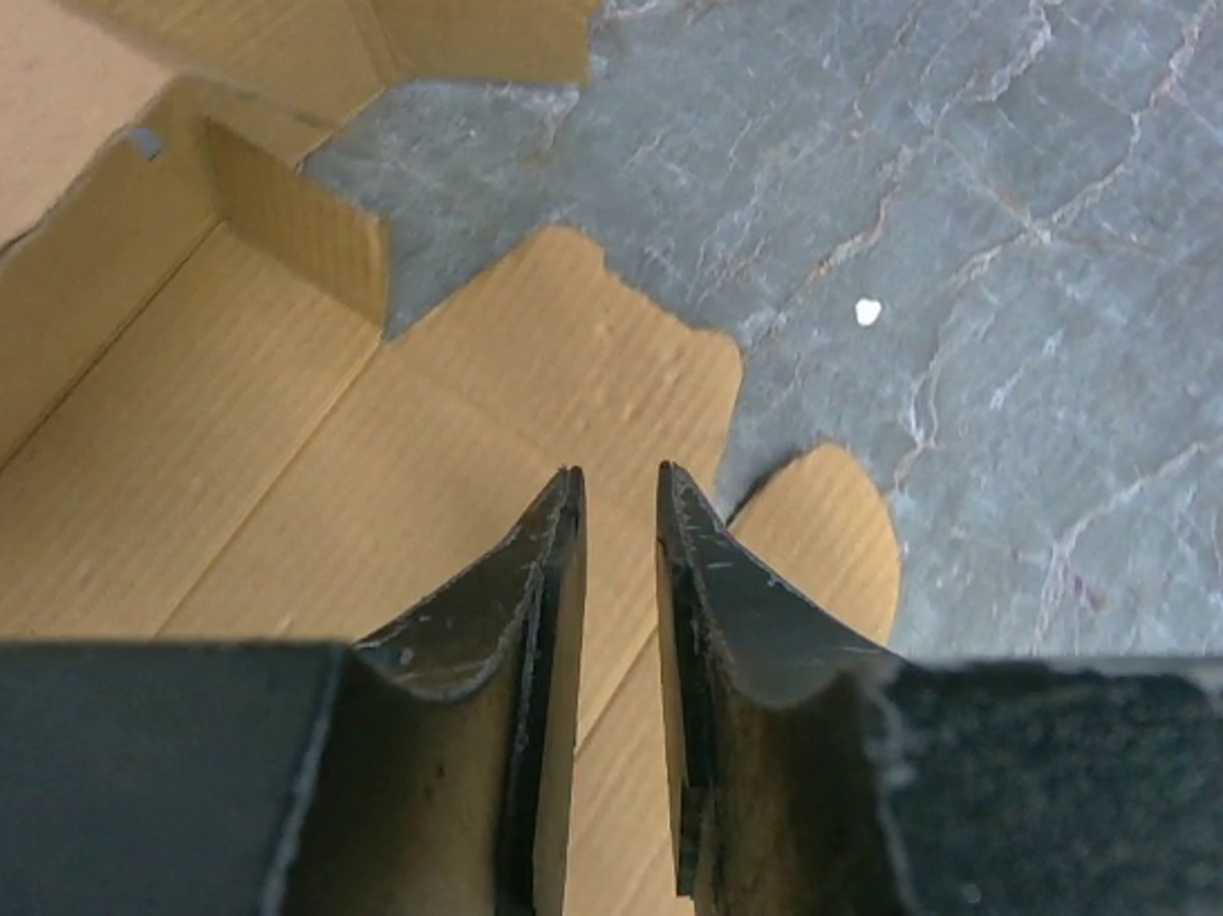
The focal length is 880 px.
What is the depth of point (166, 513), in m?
0.194
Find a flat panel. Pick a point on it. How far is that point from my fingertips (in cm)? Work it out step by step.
Where the fingertips would meet: pixel (618, 495), depth: about 14.9 cm
Flat panel: pixel (240, 471), depth: about 19.7 cm
Forward = object depth - fingertip depth = 19.7 - 14.9 = 4.8 cm
Right of the fingertips: about -8.6 cm
Down from the fingertips: about 0.1 cm
Total distance = sqrt(forward^2 + right^2 + down^2) = sqrt(4.8^2 + (-8.6)^2 + 0.1^2) = 9.8 cm
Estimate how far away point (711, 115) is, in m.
0.232
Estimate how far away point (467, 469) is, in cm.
20.4
